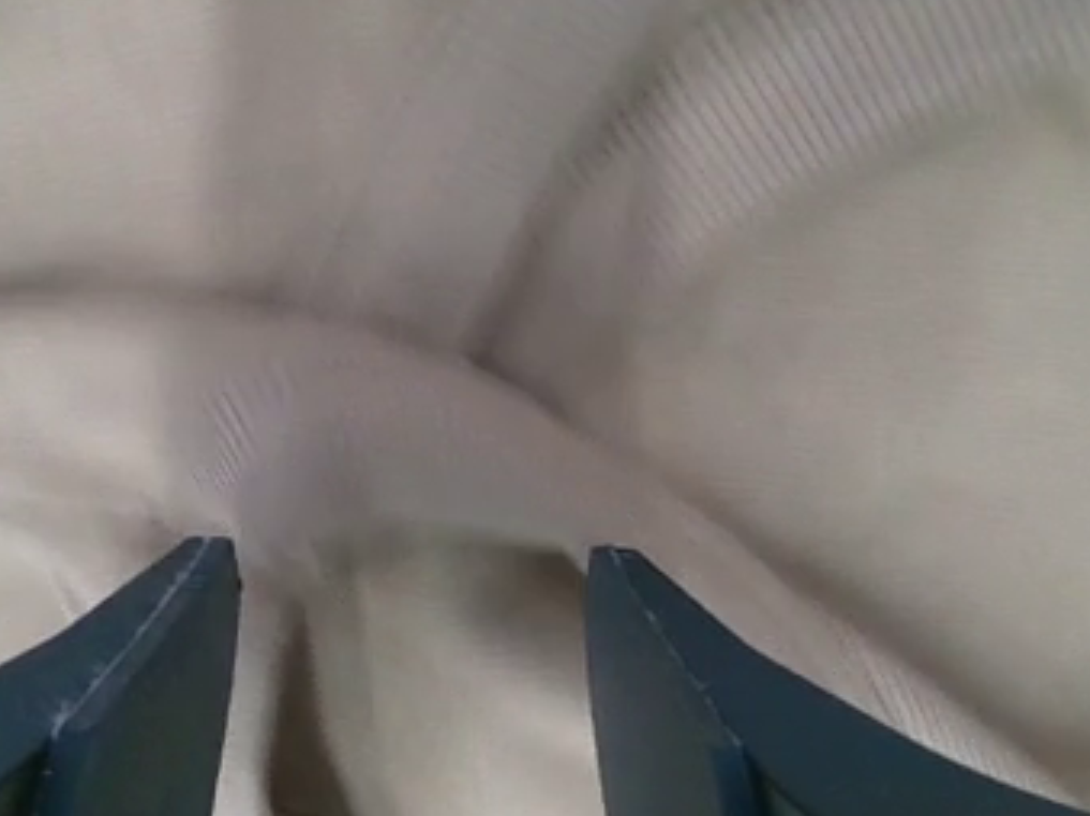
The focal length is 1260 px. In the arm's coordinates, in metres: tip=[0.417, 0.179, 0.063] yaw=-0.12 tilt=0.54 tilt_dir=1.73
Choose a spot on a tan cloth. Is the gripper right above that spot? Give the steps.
Tan cloth: at (811, 126)
Where the gripper would land: (424, 512)
Error right in the picture ≈ 0.046 m
Error up in the picture ≈ 0.048 m
Picture right, in the arm's axes = (cos(yaw), sin(yaw)) = (cos(-0.12), sin(-0.12)) = (0.993, -0.120)
Picture up, in the arm's axes = (-sin(yaw), cos(yaw)) = (0.120, 0.993)
Move = error right × picture right + error up × picture up = 0.046 × (0.993, -0.120) + 0.048 × (0.120, 0.993) = (0.051, 0.042) m
New position = tip + move = (0.417, 0.179) + (0.051, 0.042) = (0.468, 0.221) m
Distance to move = √(0.051² + 0.042²) = 0.066 m
Lined up (within 0.02 m)? 0.066 ≥ 0.02, so no
